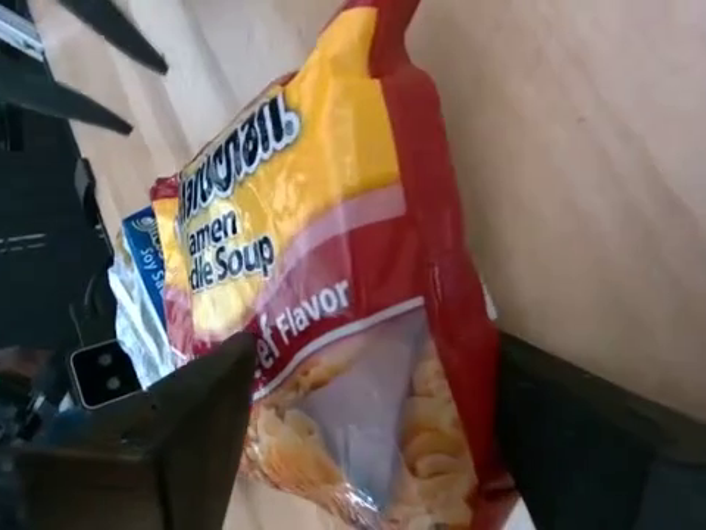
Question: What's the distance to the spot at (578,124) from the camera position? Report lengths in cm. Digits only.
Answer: 8.6

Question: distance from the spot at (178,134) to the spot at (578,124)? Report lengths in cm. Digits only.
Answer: 18.1

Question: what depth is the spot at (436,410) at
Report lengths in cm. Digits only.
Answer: 7.9

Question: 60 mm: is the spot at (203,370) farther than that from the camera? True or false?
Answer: true

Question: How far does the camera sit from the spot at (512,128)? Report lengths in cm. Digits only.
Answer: 9.5

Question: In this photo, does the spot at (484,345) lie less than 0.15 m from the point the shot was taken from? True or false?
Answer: true

